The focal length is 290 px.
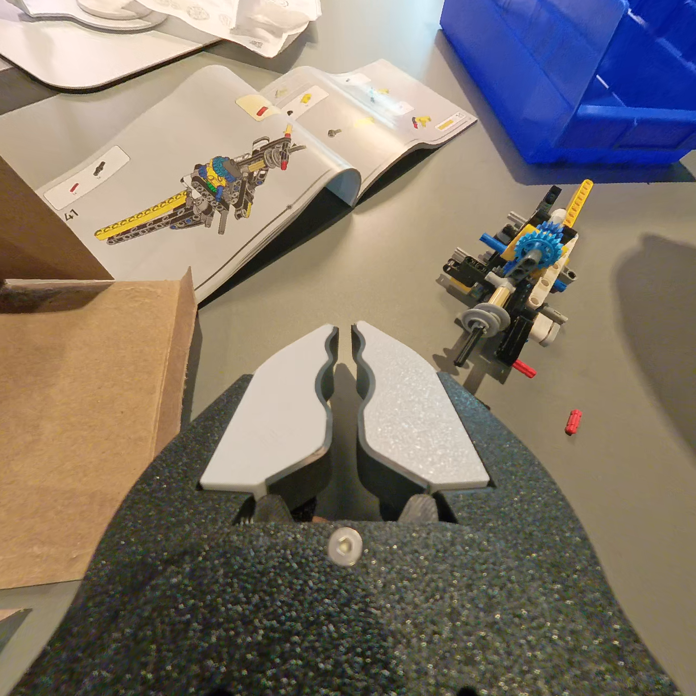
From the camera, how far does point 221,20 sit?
11.01 inches

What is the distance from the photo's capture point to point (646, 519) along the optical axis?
15.5cm

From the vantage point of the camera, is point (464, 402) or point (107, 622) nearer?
point (107, 622)

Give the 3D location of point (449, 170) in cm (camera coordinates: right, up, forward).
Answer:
(8.8, 15.5, 25.5)

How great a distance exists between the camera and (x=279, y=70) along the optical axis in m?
0.281

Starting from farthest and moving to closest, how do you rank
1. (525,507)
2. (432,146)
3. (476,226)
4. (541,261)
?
(432,146) → (476,226) → (541,261) → (525,507)

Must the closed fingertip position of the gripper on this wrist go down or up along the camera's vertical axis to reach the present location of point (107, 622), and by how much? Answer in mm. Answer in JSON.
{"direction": "down", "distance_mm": 50}

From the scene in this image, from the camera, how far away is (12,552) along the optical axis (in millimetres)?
113

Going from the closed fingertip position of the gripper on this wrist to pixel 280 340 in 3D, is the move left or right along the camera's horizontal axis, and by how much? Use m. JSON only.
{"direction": "left", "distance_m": 0.039}

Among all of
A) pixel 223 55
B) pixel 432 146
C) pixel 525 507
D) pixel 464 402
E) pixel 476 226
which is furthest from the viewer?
pixel 223 55

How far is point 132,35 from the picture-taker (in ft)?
0.859

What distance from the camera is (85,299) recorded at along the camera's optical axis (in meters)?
0.157

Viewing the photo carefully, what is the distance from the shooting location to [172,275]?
0.554 ft

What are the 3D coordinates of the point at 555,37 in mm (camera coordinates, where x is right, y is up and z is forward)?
(158, 237, 223)

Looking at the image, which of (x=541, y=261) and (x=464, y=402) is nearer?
(x=464, y=402)

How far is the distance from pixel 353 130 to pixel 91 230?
19.4cm

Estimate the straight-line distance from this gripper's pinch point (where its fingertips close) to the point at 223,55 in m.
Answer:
0.321

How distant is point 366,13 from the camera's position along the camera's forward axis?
0.357 m

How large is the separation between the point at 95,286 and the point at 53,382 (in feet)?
0.179

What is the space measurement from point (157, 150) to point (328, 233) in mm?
118

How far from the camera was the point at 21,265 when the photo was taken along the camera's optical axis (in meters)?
0.146

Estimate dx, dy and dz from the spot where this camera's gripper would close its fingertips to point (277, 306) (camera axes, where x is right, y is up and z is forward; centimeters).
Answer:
(-4.2, 1.6, 3.3)

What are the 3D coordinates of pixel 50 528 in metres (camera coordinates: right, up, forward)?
(-0.120, -0.073, 0.117)

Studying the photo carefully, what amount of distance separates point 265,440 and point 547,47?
353 mm

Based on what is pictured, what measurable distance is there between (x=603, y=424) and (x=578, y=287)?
0.338ft

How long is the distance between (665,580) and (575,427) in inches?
3.07

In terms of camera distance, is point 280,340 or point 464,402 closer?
point 464,402
